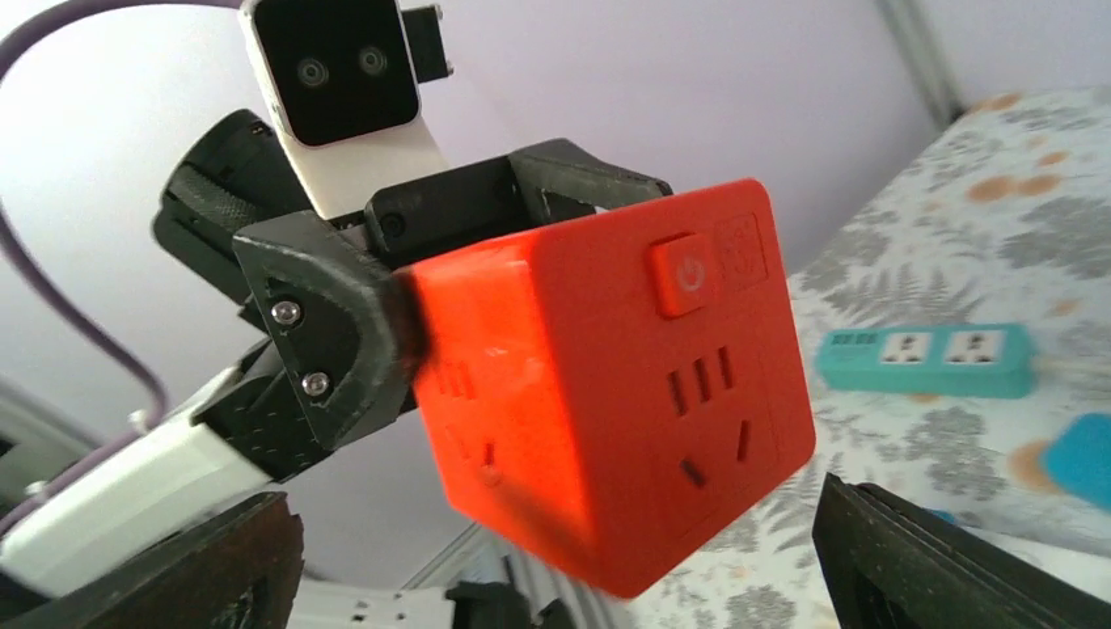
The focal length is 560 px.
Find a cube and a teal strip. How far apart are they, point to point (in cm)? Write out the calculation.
Cube: pixel (616, 380), depth ≈ 8.8 cm
Teal strip: pixel (930, 361), depth ≈ 44.7 cm
Offset in the image plane ≈ 29.1 cm
Depth offset = 44.7 - 8.8 = 35.9 cm
Straight-line distance = √(offset in the image plane² + depth offset²) = √(29.1² + 35.9²) = 46.2 cm
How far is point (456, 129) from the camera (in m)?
0.596
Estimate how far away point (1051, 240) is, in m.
0.483
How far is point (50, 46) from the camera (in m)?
0.492
